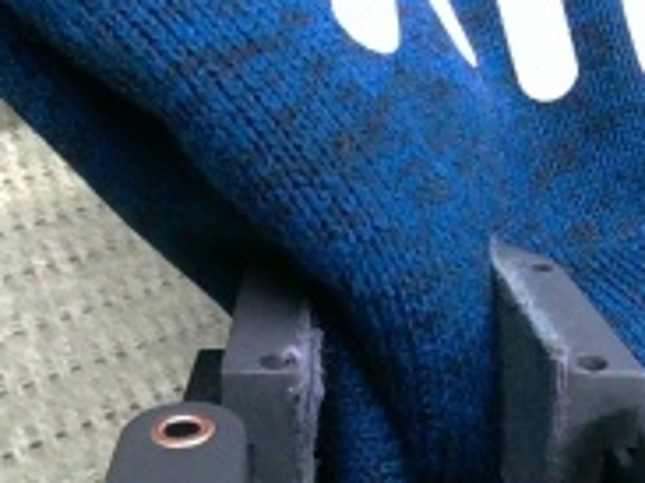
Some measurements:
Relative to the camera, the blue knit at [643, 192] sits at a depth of 137 mm.
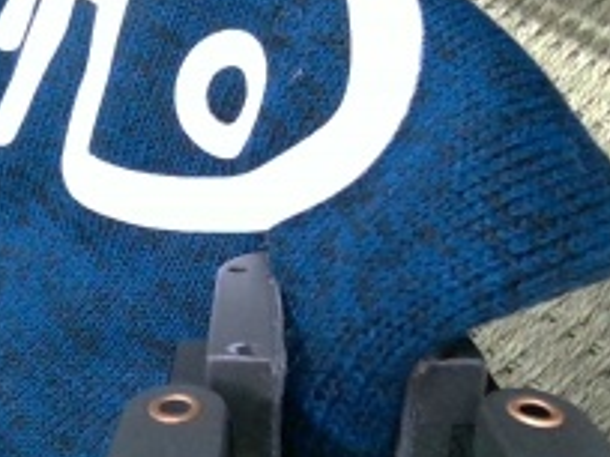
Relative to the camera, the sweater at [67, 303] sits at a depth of 121 mm.
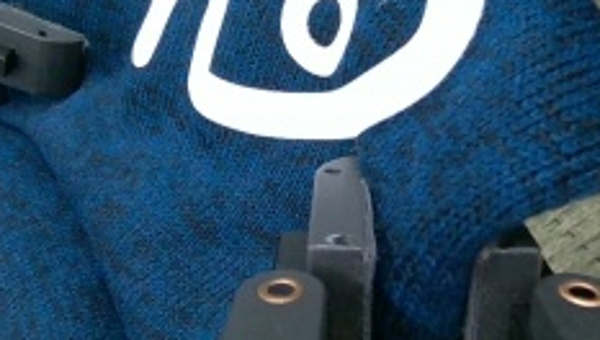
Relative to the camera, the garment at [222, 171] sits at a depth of 119 mm.
